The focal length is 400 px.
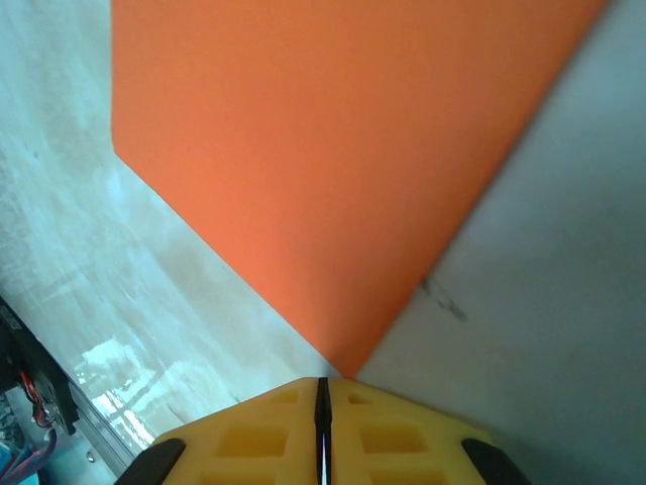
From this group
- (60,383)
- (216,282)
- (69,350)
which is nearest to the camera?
(216,282)

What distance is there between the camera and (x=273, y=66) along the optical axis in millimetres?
71

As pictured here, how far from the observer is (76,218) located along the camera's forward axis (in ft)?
0.536

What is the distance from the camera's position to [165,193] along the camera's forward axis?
0.111m

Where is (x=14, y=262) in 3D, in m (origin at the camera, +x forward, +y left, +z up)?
(0.272, 0.214, -0.011)

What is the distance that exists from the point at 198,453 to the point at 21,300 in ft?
1.069

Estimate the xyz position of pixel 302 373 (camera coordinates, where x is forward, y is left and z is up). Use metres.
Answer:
(0.098, 0.005, -0.031)

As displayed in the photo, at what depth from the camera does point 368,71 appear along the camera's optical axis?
60 millimetres

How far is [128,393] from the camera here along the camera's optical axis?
204 mm

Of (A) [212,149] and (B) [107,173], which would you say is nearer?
(A) [212,149]

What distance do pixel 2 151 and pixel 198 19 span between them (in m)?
0.181

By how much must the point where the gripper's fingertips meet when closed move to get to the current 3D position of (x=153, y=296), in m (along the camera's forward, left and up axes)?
(0.046, 0.060, 0.018)

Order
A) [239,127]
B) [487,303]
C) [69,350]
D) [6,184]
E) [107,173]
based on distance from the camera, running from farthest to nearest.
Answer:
[69,350] > [6,184] > [107,173] > [239,127] > [487,303]

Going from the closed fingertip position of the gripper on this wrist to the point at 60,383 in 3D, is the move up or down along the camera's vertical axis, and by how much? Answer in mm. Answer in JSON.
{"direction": "down", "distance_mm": 72}

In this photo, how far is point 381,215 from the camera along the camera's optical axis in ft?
0.222

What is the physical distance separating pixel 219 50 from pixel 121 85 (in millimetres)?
43

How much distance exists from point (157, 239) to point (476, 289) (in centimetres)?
9.8

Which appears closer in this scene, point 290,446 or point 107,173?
point 290,446

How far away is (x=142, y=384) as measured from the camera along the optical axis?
182mm

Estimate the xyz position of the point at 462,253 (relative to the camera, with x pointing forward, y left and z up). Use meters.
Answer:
(0.061, -0.021, -0.001)

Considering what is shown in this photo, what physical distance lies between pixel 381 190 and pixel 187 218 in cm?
6.2

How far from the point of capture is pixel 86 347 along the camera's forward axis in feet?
0.744

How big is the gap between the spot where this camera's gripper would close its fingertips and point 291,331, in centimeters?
1.7

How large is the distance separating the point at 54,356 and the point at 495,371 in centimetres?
34.1

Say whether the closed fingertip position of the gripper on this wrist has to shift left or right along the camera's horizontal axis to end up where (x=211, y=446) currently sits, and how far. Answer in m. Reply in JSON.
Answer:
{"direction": "left", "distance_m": 0.019}

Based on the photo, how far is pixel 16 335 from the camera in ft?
1.089

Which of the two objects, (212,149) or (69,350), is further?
(69,350)
